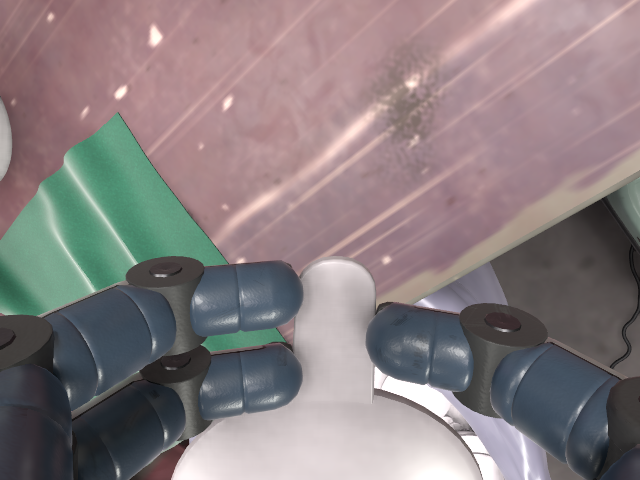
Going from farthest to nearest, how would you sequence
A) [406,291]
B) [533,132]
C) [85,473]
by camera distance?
[406,291], [533,132], [85,473]

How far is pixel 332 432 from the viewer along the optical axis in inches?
4.99

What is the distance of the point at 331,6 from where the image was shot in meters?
0.31

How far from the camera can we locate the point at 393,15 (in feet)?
0.99

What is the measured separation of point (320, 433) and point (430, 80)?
24.9cm

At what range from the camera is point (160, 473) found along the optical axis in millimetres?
680

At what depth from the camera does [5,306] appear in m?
0.47

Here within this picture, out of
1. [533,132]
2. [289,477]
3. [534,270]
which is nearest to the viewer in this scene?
[289,477]

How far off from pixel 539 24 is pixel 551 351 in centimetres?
25.6

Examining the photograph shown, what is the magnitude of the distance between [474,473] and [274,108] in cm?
28.0

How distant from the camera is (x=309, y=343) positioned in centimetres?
11.7

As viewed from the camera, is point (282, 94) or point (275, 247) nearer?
point (282, 94)

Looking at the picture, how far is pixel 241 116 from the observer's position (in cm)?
35.5

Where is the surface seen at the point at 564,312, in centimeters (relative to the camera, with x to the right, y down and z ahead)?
(52.6, 15.6, 98.5)

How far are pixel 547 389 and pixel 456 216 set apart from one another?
247 mm

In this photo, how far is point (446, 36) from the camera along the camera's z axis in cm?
29.4

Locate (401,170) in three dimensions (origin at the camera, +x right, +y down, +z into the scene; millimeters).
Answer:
(58, -49, 325)

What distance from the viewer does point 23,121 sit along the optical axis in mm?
427

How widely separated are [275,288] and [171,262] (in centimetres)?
2.4

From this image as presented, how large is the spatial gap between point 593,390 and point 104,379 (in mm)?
86

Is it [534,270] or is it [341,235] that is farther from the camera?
[534,270]

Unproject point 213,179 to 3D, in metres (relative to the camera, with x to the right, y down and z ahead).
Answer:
(-0.088, -0.050, 0.377)

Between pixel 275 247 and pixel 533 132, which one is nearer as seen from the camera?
pixel 533 132
